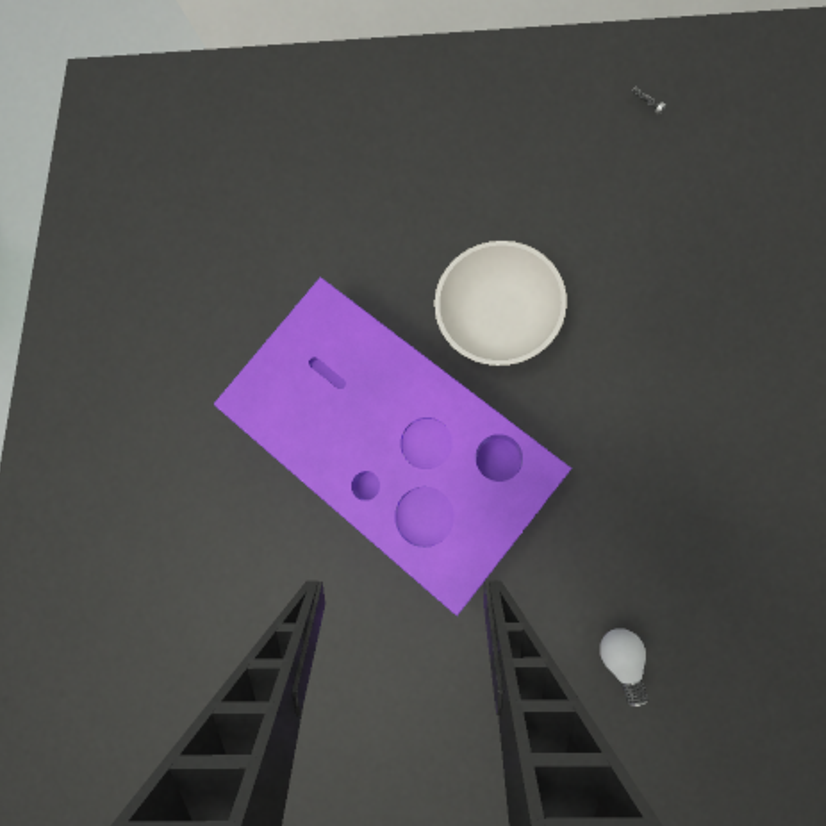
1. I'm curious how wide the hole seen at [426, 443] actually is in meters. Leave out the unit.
0.030
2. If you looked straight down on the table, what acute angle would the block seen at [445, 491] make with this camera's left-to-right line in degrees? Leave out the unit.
39
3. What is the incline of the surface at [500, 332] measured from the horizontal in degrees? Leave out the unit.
0
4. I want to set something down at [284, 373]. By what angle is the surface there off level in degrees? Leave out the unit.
0
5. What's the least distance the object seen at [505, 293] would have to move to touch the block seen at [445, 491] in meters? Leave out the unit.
0.016
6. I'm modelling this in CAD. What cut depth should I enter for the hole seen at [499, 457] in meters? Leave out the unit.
0.024
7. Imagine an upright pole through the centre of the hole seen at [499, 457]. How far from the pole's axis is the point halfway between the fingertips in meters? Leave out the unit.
0.055
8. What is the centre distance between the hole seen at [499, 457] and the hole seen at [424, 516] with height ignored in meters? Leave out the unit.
0.053
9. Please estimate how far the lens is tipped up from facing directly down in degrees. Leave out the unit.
13
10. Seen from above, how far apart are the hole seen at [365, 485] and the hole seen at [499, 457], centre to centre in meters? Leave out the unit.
0.078
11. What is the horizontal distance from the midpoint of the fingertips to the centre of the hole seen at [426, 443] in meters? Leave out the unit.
0.057
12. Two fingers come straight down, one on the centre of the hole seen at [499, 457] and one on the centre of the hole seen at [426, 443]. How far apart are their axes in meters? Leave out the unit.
0.042
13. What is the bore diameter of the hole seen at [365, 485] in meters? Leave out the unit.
0.017
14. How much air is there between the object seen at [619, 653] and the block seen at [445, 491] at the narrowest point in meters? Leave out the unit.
0.074
